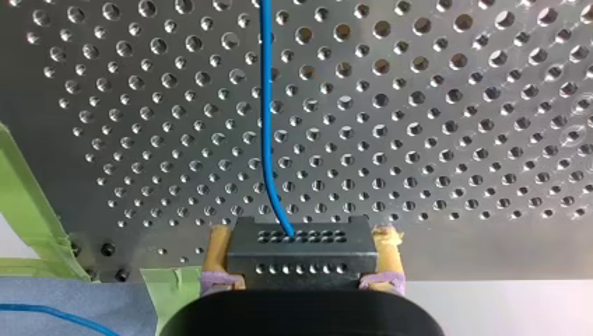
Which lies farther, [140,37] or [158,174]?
[158,174]

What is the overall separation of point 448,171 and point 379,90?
0.239ft

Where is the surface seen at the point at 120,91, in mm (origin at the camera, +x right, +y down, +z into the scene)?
(-104, -52, 249)

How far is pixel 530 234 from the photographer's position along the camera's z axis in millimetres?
293

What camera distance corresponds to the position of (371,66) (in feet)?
0.748

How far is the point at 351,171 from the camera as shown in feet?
0.890

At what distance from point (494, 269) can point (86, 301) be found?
0.367m

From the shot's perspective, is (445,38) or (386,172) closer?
(445,38)

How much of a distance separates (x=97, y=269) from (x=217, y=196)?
14.0 cm

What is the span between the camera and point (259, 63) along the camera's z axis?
232 millimetres

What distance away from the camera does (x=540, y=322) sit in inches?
13.87

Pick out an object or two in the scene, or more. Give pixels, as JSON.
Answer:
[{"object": "blue cable", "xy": [266, 126]}]

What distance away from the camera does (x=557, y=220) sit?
284 mm

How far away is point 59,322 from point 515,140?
0.438 meters

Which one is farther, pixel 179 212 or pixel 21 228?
pixel 21 228

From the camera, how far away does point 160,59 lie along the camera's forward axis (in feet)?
0.771

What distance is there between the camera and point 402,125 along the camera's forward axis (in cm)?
24.8

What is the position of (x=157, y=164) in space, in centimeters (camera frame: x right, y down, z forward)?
(-9.3, -1.0, 28.0)
